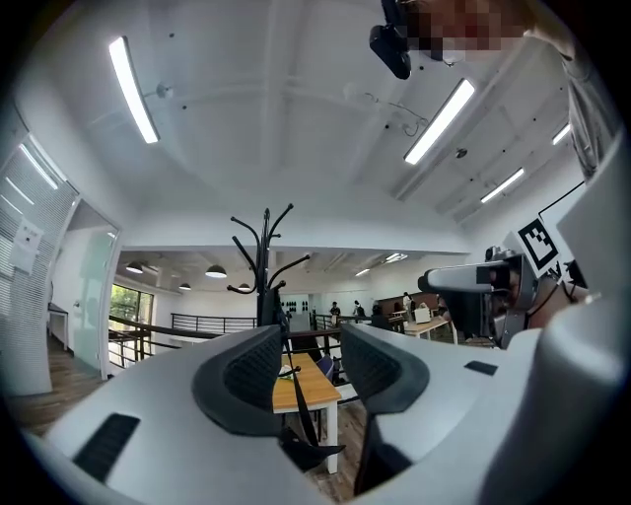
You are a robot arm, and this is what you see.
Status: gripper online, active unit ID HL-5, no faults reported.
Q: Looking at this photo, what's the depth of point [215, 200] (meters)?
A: 2.08 meters.
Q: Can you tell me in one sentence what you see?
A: I see a bright indoor office-like space through a wide-angle camera, with my gripper's dark-padded jaws in front, a black coat rack and wooden-topped tables beyond.
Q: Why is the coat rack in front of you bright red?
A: The coat rack isn't red; it's black.
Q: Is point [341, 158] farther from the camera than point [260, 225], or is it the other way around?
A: Point [341, 158].
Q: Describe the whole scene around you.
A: I'm in a bright room with a white ceiling and long strip lights, and a glass door stands open on the left. Past my gripper there is a black coat rack and a wooden-topped table with white legs, with railings and a few people farther back. At the upper right, someone's blurred hand and sleeve reach into view near a black device.
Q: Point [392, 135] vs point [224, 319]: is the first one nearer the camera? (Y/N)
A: Y.
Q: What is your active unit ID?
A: My active unit ID is HL-5.
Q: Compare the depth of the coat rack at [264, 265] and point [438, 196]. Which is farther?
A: Point [438, 196].
